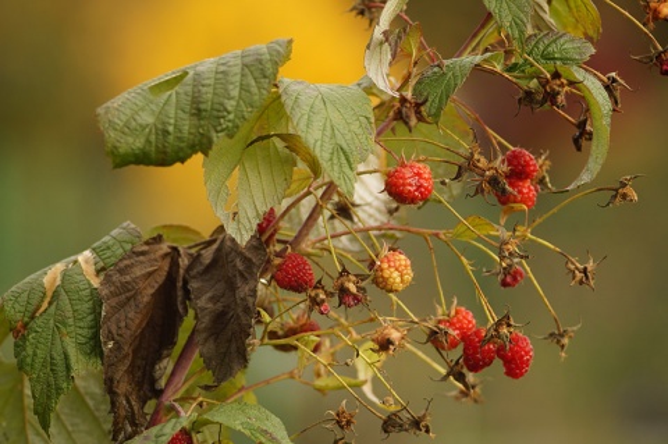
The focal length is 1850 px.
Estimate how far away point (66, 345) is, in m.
0.61
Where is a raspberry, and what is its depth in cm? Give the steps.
Pixel: (409, 183)
Endpoints: (386, 185), (433, 180)
Span in the image = √((433 − 386)² + (185 − 180)²) = 47 px
Actual span ≈ 1.6 cm
Distance = focal length × actual span / span in the image = 1850 × 1.6 / 47 = 63.0 cm
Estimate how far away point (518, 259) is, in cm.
63.0
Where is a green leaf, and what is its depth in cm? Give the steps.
Pixel: (189, 106)
Endpoints: (106, 148), (288, 57)
Span in the image = √((288 − 106)² + (148 − 57)²) = 203 px
Actual span ≈ 6.4 cm
Distance = focal length × actual span / span in the image = 1850 × 6.4 / 203 = 58.3 cm
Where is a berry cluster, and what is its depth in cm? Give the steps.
Pixel: (483, 343)
Endpoints: (434, 326), (530, 361)
Span in the image = √((530 − 434)² + (361 − 326)²) = 102 px
Actual span ≈ 3.6 cm
Distance = focal length × actual span / span in the image = 1850 × 3.6 / 102 = 65.3 cm
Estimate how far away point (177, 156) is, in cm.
57.4
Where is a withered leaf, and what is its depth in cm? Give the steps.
Pixel: (226, 301)
Endpoints: (219, 383), (230, 235)
Span in the image = √((230 − 219)² + (383 − 235)²) = 148 px
Actual span ≈ 4.9 cm
Distance = focal length × actual span / span in the image = 1850 × 4.9 / 148 = 61.2 cm
